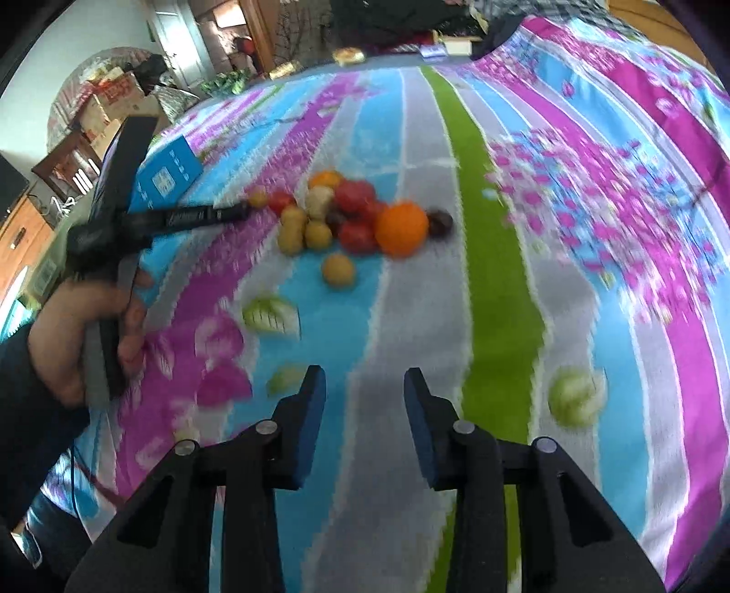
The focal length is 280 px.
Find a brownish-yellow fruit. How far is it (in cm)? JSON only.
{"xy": [338, 268], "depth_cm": 19.1}
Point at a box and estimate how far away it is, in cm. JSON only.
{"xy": [168, 171], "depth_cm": 30.6}
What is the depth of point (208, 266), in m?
0.238
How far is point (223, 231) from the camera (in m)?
0.265
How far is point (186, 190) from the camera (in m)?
0.348
